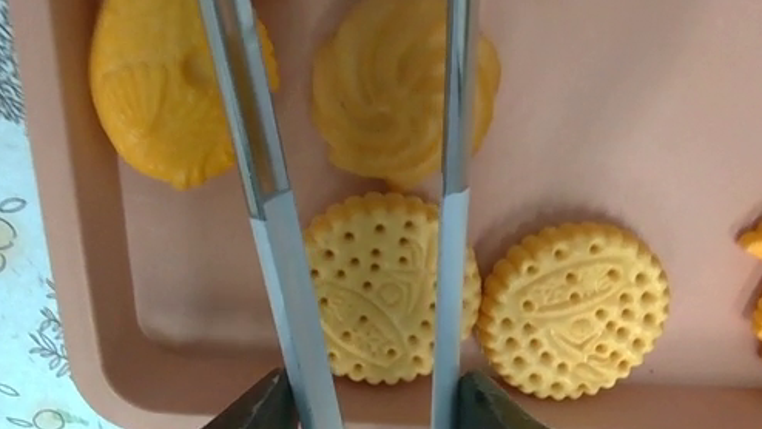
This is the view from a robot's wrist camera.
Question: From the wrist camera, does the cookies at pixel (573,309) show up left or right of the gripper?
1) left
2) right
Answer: 2

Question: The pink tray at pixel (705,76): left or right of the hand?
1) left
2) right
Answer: 2

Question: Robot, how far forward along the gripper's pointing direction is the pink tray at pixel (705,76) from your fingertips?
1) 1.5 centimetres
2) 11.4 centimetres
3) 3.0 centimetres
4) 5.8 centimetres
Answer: 4

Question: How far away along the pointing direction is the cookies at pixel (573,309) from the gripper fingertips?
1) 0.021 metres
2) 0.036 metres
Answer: 1

